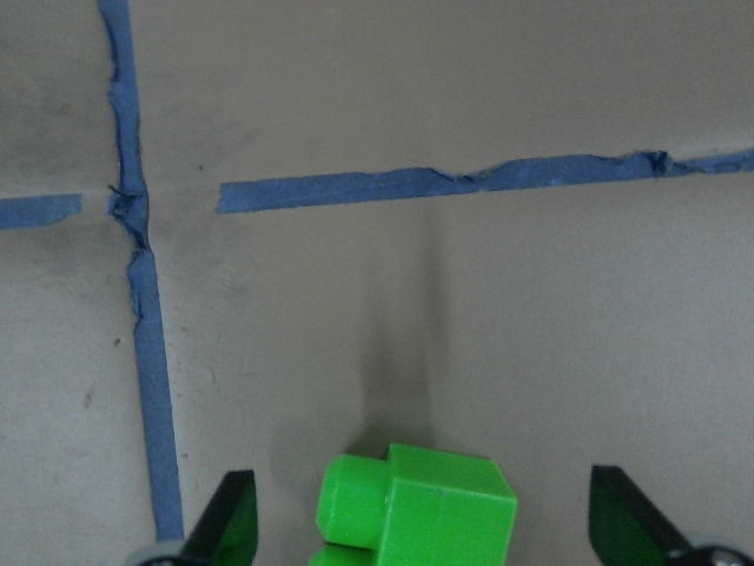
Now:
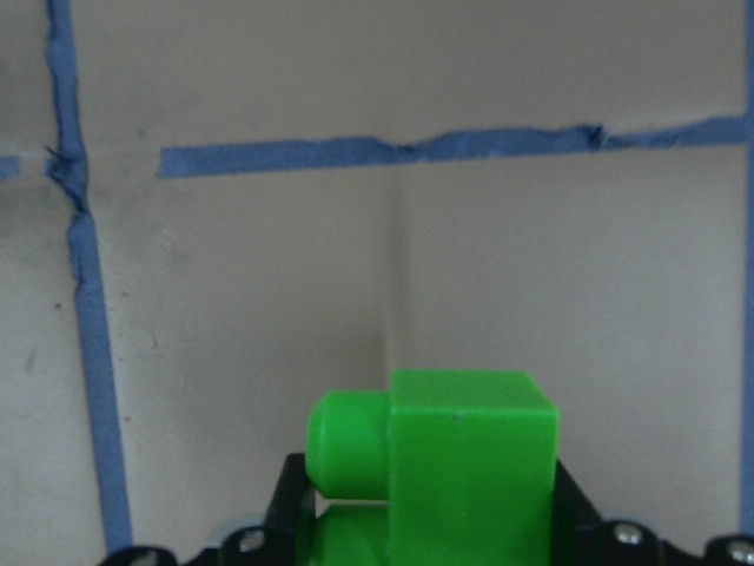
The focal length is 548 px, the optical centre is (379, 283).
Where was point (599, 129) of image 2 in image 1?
[663, 154]
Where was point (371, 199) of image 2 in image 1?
[431, 230]
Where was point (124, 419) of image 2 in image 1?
[181, 456]
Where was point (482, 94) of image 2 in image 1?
[542, 123]
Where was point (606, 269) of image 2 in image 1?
[673, 298]
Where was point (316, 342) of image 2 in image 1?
[375, 376]
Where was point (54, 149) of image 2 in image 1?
[116, 186]
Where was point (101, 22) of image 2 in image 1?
[163, 61]
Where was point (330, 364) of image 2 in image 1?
[390, 399]
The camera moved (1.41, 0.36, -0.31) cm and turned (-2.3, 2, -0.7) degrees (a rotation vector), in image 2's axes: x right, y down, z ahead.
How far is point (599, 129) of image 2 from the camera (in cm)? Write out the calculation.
Match in image 1: (663, 154)
Lens distortion: small
With the camera's turn undone = (663, 154) rotated by (2.3, -2, 0.7) degrees = (644, 136)
Disparity in x = 644 - 599 = 45 px
Pixels from centre = 644 - 379 = 265 px
Depth = (focal length * move right - pixels from centre * move ahead) / disparity = (548 * 1.41 - 265 * (-0.31)) / 45 = (772.68 - (-82.15)) / 45 = 854.83 / 45 = 19.0 cm
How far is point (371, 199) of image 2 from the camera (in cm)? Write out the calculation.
Match in image 1: (431, 230)
Lens distortion: small
With the camera's turn undone = (431, 230) rotated by (2.3, -2, 0.7) degrees = (413, 208)
Disparity in x = 413 - 371 = 42 px
Pixels from centre = 413 - 379 = 34 px
Depth = (focal length * move right - pixels from centre * move ahead) / disparity = (548 * 1.41 - 34 * (-0.31)) / 42 = (772.68 - (-10.54)) / 42 = 783.22 / 42 = 18.6 cm
